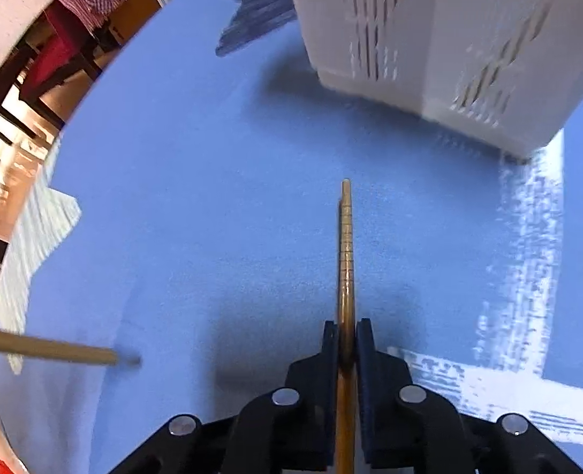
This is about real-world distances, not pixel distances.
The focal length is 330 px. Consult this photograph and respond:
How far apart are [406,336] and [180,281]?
0.115 meters

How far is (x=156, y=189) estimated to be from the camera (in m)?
0.190

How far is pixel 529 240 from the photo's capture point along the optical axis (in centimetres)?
12.8

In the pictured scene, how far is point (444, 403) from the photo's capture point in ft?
0.223

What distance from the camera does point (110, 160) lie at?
0.697 ft

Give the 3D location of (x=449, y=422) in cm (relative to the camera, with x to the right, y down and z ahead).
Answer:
(3.5, 4.3, 6.1)

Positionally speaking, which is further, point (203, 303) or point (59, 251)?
point (59, 251)

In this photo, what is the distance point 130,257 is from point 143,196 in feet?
0.125

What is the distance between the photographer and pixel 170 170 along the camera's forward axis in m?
0.191

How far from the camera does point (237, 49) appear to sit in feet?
0.707

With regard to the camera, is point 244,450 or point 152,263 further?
point 152,263

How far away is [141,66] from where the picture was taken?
24.4 cm

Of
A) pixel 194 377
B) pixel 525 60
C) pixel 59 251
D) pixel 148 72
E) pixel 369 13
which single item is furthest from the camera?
pixel 148 72

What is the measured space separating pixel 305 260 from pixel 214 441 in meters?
0.096

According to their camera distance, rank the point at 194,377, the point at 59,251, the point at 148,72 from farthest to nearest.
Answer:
the point at 148,72
the point at 59,251
the point at 194,377

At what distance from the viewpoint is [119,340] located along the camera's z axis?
16.6 cm

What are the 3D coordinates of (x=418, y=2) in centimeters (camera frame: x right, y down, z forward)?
(4.3, -8.8, 9.3)

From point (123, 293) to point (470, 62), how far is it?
0.686 ft

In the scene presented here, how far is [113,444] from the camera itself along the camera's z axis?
0.487ft

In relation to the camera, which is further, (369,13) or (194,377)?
(194,377)

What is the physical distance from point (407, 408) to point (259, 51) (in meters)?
0.229

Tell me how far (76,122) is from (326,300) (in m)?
0.277

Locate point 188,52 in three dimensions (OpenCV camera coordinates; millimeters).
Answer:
(-89, -149, 231)
